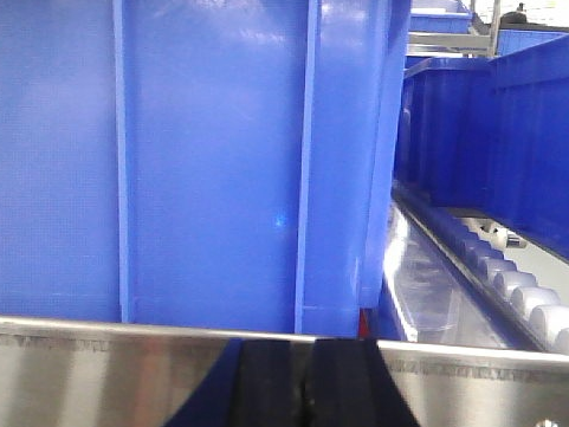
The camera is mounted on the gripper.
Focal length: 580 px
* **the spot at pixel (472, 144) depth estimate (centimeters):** 67
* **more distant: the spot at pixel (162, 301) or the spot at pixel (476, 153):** spot at pixel (476, 153)
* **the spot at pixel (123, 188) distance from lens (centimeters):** 22
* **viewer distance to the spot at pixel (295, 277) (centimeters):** 24
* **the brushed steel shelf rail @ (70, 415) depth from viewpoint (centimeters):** 22
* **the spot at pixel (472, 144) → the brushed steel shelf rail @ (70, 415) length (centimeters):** 56
